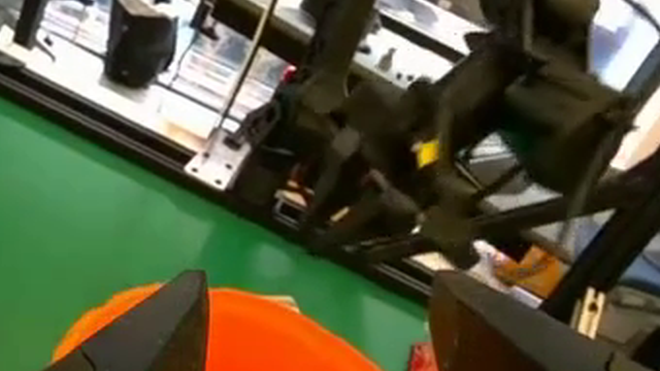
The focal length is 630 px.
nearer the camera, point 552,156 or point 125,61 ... point 552,156
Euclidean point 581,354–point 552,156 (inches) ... 15
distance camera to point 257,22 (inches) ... 42
